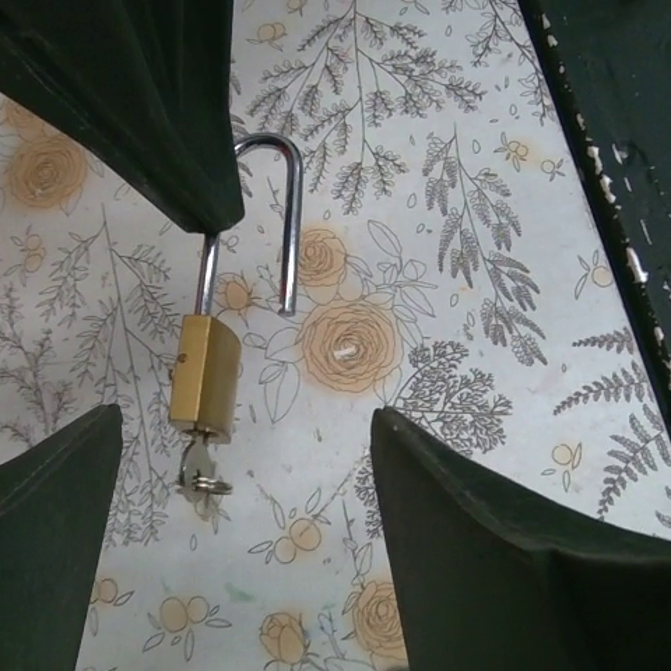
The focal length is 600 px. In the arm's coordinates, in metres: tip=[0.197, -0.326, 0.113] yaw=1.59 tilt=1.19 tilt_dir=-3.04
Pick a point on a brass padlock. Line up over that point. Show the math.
Brass padlock: pixel (206, 371)
Going straight down, the gripper lands at: (299, 461)
Gap right in the picture ≈ -0.006 m
Gap up in the picture ≈ 0.008 m
Picture right, in the arm's axes = (cos(yaw), sin(yaw)) = (cos(1.59), sin(1.59)) = (-0.019, 1.000)
Picture up, in the arm's axes = (-sin(yaw), cos(yaw)) = (-1.000, -0.019)
Move = gap right × picture right + gap up × picture up = -0.006 × (-0.019, 1.000) + 0.008 × (-1.000, -0.019) = (-0.008, -0.006) m
Goal = tip + move = (0.197, -0.326) + (-0.008, -0.006) = (0.189, -0.332) m
Length of the move = √((-0.008)² + (-0.006)²) = 0.010 m
Lined up before the move (within 0.02 m)? 0.010 < 0.02, so yes
